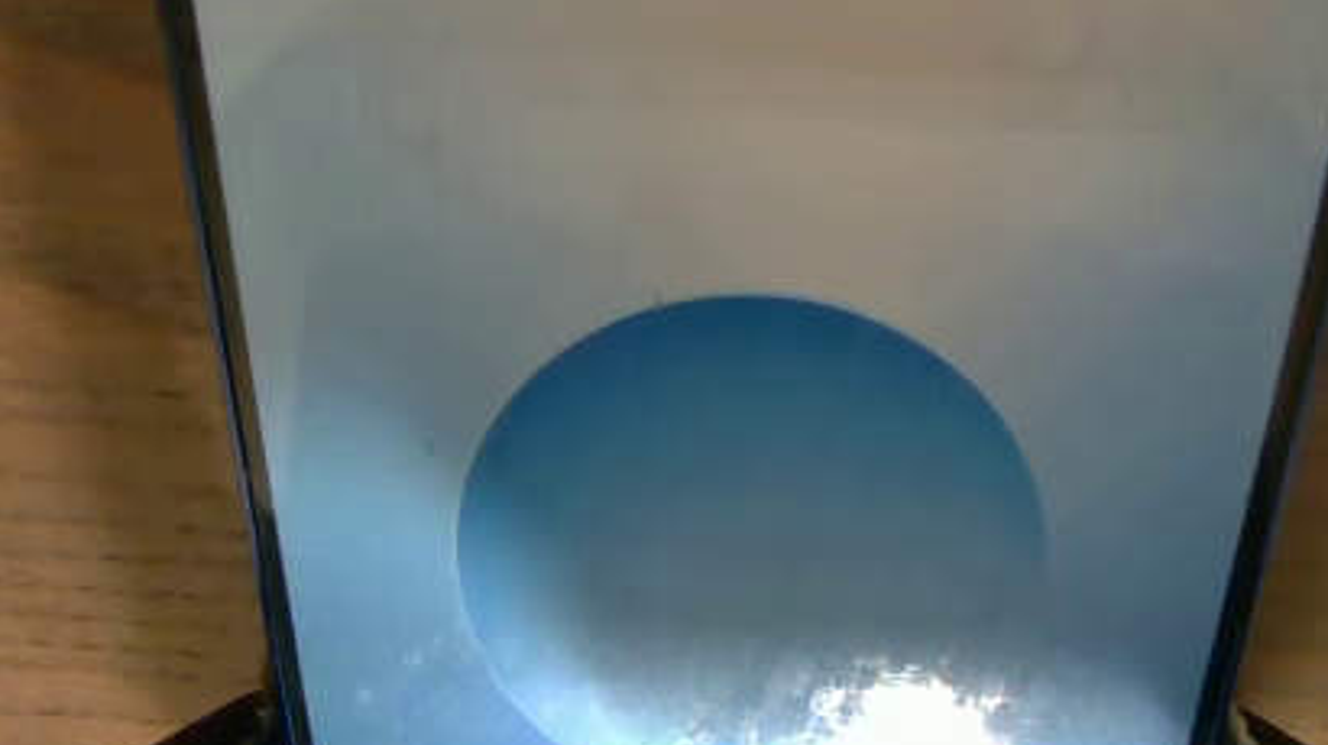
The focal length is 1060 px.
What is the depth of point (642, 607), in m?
0.080
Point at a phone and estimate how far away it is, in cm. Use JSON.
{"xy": [778, 163], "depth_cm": 6.8}
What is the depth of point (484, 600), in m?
0.080
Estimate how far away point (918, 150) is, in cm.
6.7
